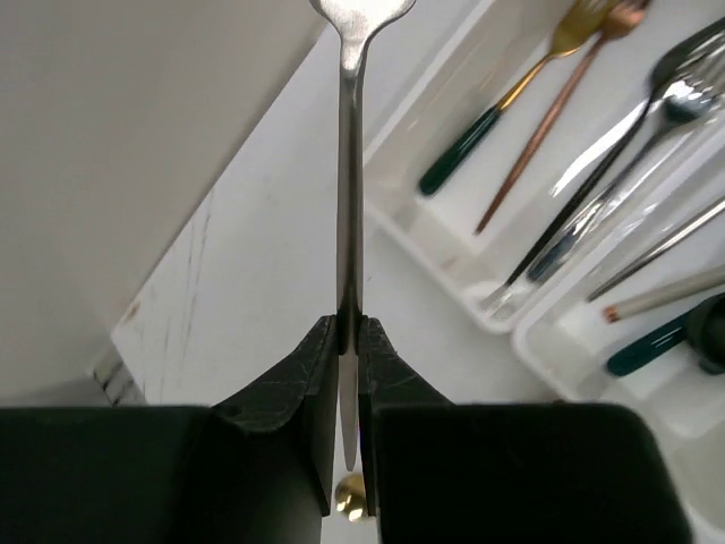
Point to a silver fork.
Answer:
(351, 170)

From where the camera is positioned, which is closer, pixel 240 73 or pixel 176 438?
pixel 176 438

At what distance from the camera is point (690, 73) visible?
0.277 metres

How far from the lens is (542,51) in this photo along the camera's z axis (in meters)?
0.317

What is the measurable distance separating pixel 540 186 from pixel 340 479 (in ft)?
1.005

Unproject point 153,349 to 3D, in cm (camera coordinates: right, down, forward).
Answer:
(-24.8, 8.3, 51.5)

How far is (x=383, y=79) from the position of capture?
0.377 metres

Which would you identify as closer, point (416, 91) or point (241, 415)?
point (241, 415)

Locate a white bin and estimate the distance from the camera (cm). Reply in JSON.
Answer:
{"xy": [436, 255], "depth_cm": 28.5}

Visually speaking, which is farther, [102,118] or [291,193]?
[291,193]

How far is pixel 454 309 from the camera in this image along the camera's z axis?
356mm

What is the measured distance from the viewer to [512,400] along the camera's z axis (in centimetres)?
33.7

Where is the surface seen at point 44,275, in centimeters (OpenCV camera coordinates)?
(-29.9, -0.2, 40.8)

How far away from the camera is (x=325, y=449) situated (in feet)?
0.303

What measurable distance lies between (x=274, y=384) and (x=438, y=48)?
0.346m

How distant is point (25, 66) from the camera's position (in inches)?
10.71

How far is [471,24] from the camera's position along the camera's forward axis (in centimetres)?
25.1

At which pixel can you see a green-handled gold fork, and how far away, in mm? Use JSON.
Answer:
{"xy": [499, 113], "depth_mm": 327}

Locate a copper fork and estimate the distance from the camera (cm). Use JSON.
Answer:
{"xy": [555, 113], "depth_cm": 31.3}

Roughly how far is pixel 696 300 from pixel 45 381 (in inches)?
26.07

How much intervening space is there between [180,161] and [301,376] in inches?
15.02
